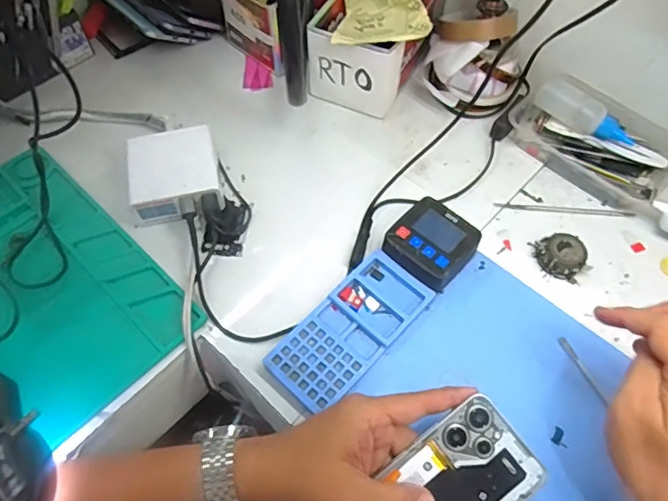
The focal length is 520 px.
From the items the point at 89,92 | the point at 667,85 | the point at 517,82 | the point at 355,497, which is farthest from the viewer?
the point at 89,92

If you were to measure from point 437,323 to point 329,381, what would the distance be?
109mm

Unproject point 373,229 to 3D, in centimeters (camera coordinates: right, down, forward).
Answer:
(4.0, -2.1, 51.5)

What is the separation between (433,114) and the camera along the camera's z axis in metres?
0.604

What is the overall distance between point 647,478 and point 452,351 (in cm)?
17.2

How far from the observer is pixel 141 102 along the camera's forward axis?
2.174 ft

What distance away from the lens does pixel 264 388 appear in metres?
0.450

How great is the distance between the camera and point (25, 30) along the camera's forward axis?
0.579 metres

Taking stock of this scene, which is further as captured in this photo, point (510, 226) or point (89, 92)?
point (89, 92)

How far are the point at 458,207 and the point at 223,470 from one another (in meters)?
0.330

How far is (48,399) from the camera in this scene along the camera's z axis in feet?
1.409

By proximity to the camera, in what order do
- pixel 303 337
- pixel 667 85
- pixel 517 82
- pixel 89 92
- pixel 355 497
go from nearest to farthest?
1. pixel 355 497
2. pixel 303 337
3. pixel 667 85
4. pixel 517 82
5. pixel 89 92

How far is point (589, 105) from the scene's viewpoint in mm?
537

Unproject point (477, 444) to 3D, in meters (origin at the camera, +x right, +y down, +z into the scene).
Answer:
(0.101, 0.136, 0.363)

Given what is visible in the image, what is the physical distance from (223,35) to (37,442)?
523 mm

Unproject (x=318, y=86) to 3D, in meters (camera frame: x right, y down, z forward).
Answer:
(-0.018, -0.189, 0.594)

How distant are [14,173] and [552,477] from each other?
1.914 feet

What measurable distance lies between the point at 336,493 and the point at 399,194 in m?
0.297

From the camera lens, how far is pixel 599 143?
55.2cm

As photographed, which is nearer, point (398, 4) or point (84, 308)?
point (84, 308)

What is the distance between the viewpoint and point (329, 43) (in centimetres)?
54.4

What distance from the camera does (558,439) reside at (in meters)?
0.407
